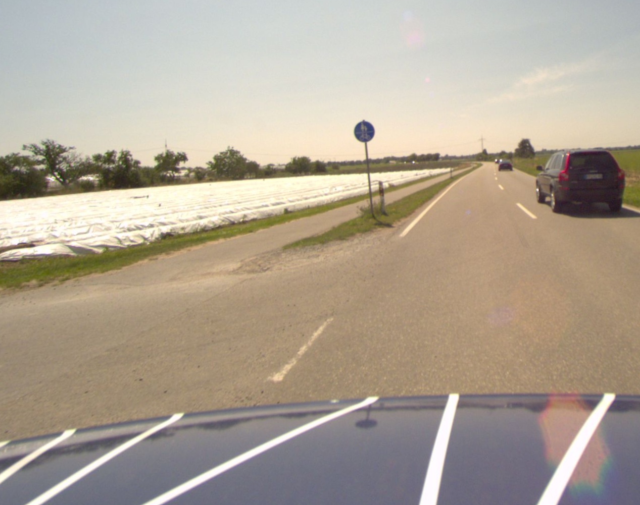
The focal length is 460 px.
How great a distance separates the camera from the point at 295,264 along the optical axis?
29.1 ft

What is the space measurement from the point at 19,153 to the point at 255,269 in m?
83.3

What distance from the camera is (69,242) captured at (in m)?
16.5

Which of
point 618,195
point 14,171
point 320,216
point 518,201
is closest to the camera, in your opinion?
point 618,195

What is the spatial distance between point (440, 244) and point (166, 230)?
35.9 feet

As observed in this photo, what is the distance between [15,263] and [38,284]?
329 cm

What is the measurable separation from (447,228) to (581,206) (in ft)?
10.7

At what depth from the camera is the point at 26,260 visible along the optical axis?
515 inches

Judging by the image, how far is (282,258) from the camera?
31.5ft

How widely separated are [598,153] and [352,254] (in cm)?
613

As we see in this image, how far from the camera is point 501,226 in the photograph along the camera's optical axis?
417 inches

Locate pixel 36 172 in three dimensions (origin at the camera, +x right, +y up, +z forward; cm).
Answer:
(-3846, 1238, 7932)

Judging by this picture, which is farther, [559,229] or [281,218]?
[281,218]

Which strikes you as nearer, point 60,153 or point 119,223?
point 119,223

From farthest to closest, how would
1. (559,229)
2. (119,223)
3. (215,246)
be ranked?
(119,223), (215,246), (559,229)

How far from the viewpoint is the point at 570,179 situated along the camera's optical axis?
9.17m

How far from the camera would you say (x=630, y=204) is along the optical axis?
8.27 m

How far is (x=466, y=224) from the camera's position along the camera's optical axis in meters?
11.4

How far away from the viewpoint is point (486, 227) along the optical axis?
1063cm

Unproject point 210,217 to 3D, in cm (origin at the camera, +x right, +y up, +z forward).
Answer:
(-437, 163, 2233)

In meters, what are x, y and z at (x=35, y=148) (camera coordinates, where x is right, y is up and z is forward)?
(-41.52, 17.02, 84.59)

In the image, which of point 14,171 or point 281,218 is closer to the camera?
point 281,218

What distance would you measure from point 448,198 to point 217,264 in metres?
11.7
